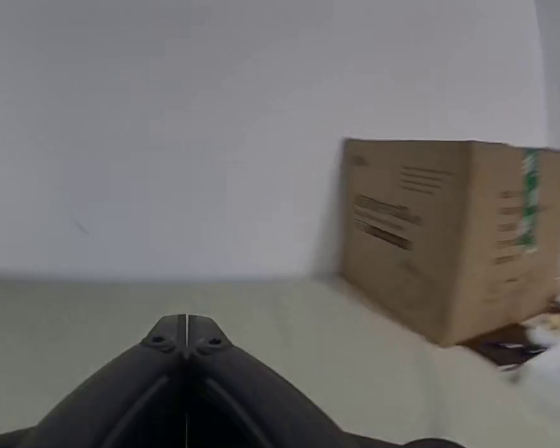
### I need to know which is nearer the camera, the spot at (282, 28) or the spot at (422, 38).
spot at (282, 28)

### Which is farther from the spot the photo was taken from, the spot at (412, 52) or the spot at (328, 341)?
spot at (412, 52)

### For the log: distance between the spot at (412, 52) and the spot at (328, 341)? Give it in inches.
45.0

### Is the spot at (148, 174) less than 30 inches out from the lens?
No.

### In three-dimensional space, how far apart are the spot at (250, 69) and the spot at (282, 28)? Give it in inches.
7.7

### How far is the spot at (148, 174) from the spot at (67, 235)? Give it in inches.
13.8

### How far is the spot at (67, 235) from me, looking through this camera? Give it in inches.
41.3

